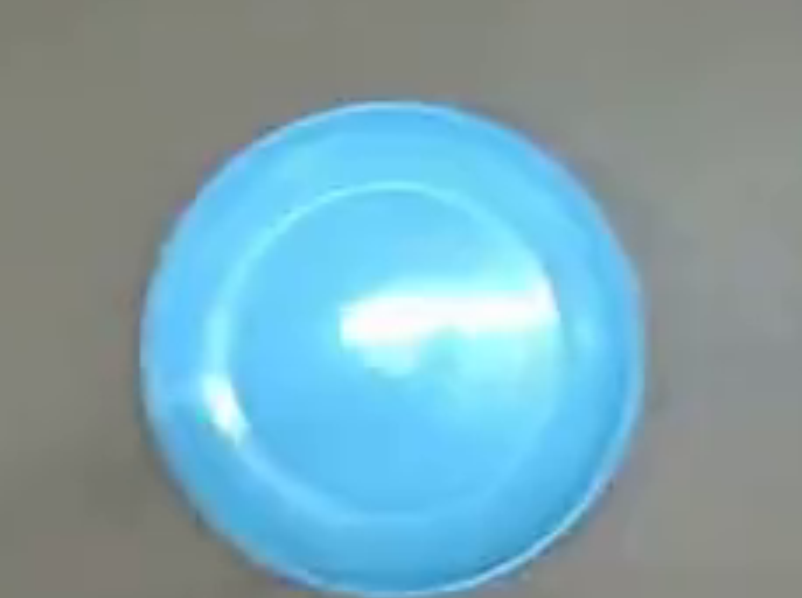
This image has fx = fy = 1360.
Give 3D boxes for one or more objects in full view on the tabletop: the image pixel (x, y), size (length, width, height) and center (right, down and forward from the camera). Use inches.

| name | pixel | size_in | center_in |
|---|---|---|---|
| blue plate | [390, 347] | [7.7, 7.7, 0.8] | [-0.2, 0.9, 21.8] |

